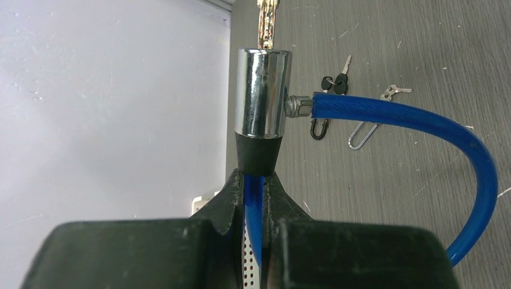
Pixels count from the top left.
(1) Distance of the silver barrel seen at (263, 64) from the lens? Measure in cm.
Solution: 10.9 cm
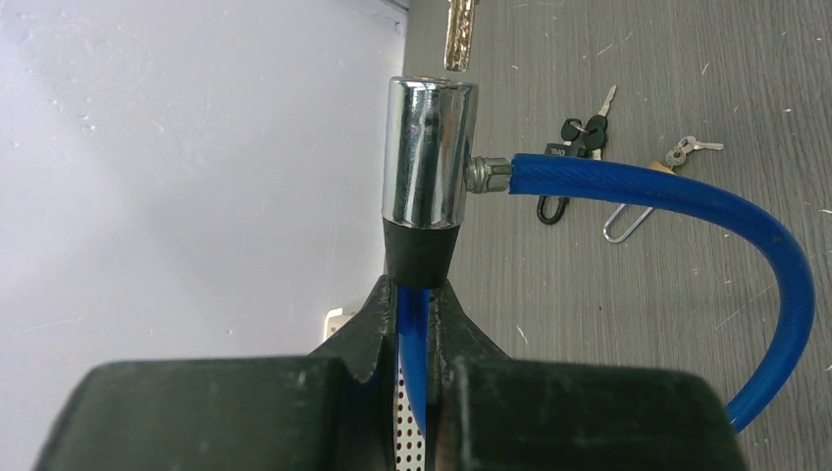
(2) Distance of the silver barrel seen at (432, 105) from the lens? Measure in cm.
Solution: 10.7 cm
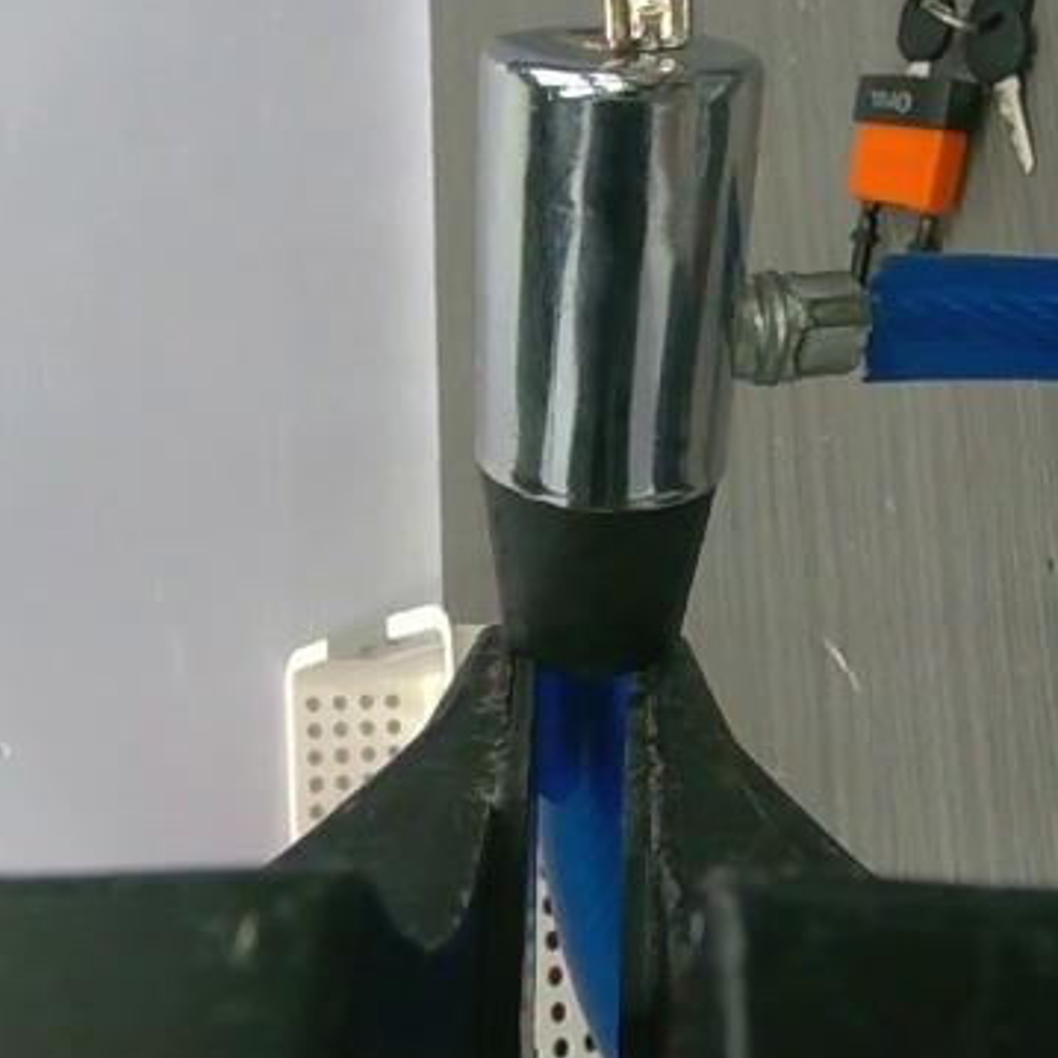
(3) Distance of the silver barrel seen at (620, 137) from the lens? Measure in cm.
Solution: 10.5 cm
